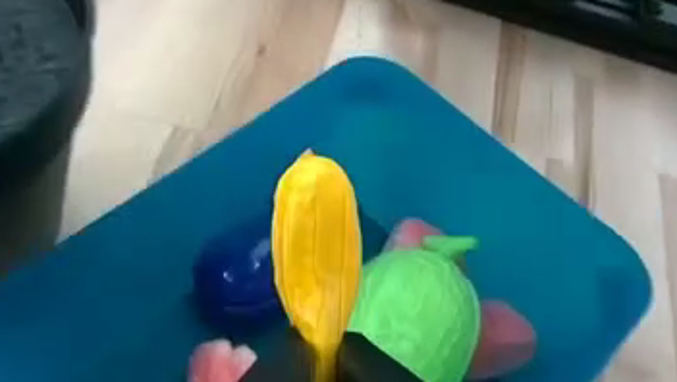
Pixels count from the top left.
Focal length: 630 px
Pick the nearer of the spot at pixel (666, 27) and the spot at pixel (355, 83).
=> spot at pixel (355, 83)
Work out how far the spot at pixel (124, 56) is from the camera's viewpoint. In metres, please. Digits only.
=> 0.307
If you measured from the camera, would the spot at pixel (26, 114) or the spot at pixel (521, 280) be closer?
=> spot at pixel (26, 114)
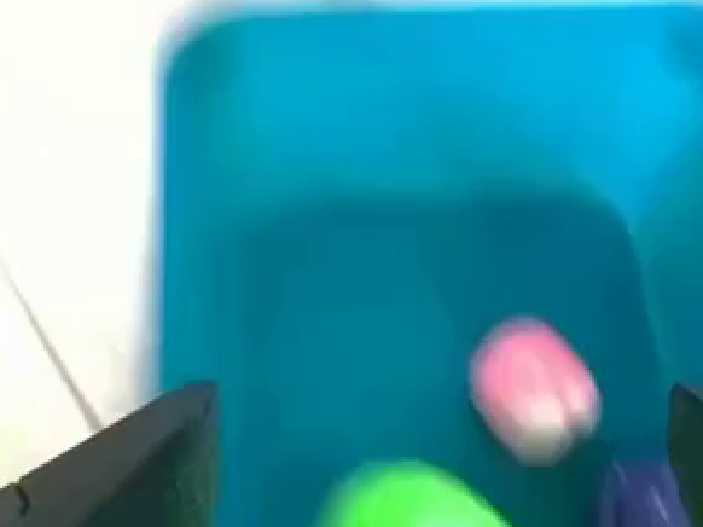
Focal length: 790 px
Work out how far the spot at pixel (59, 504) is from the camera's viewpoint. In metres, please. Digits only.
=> 0.070
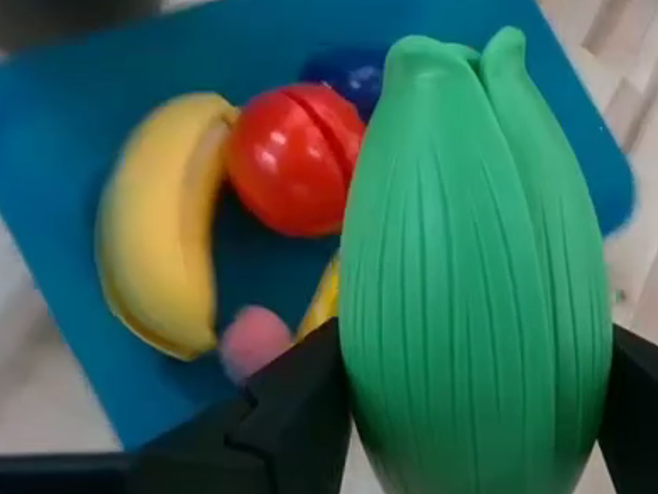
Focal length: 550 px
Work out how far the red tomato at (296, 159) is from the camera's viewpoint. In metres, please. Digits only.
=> 0.187
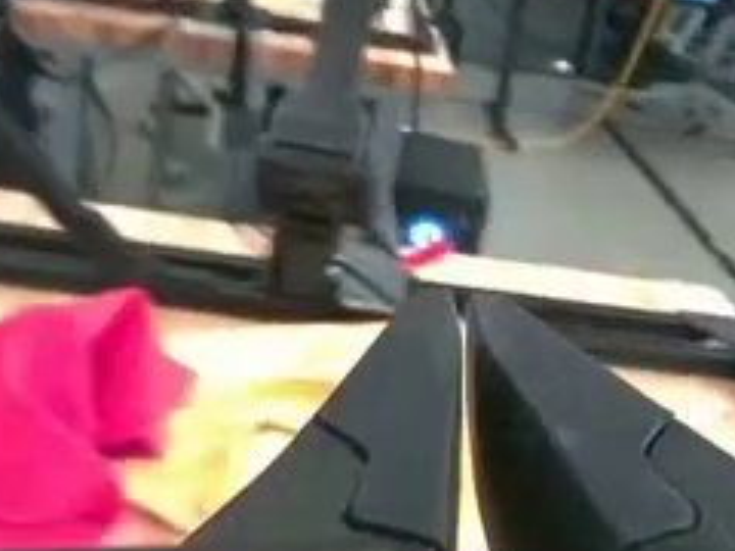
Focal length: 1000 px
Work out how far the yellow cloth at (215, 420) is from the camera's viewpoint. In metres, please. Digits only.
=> 0.596
